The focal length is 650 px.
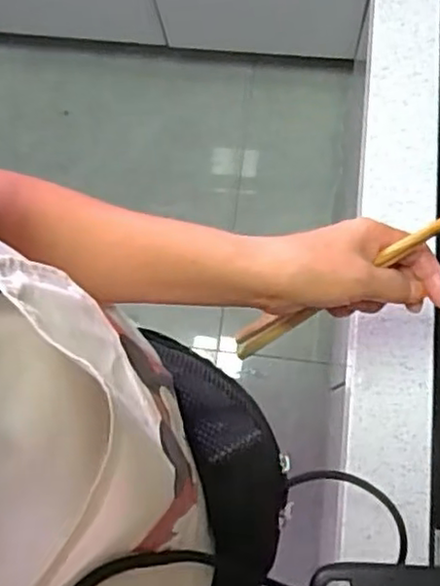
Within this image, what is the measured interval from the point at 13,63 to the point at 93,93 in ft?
0.73

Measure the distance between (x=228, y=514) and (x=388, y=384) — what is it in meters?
0.19

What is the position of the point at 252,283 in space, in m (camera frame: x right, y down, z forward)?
(0.021, -0.008, 0.406)

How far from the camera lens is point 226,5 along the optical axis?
1279 millimetres

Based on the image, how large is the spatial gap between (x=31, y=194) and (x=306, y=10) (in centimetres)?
103.8

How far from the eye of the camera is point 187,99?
1587 mm

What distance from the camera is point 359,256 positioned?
407 millimetres

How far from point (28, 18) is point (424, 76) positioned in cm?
101.6

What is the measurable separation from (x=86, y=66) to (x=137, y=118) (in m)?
0.18

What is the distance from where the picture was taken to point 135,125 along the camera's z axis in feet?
5.28

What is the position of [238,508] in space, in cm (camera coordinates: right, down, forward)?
(1.4, 15.1, 50.0)

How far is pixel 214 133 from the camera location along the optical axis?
1603 millimetres

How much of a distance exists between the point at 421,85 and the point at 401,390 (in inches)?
12.14

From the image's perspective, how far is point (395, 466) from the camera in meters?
0.59

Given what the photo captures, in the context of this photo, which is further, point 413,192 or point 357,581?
point 413,192

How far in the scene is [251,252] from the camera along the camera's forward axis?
409 mm

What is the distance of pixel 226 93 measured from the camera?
1.58 metres

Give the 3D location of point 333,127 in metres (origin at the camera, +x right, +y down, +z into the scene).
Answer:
(0.279, -0.411, 1.543)

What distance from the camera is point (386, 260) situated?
420mm
